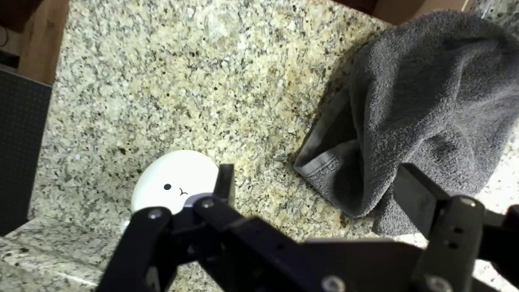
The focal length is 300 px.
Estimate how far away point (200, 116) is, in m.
0.466
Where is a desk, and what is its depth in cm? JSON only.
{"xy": [202, 89], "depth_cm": 45.7}
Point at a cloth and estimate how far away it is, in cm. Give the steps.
Pixel: (430, 105)
Edge pixels: (361, 217), (482, 18)
Size in the image = sqrt((482 - 361)^2 + (217 - 18)^2) = 233 px
True size ≈ 30.9 cm
Depth = focal length * true size / size in the image = 300 * 30.9 / 233 = 39.8 cm
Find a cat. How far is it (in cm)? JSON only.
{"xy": [178, 172], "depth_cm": 38.1}
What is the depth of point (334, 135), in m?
0.463
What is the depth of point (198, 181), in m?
0.387
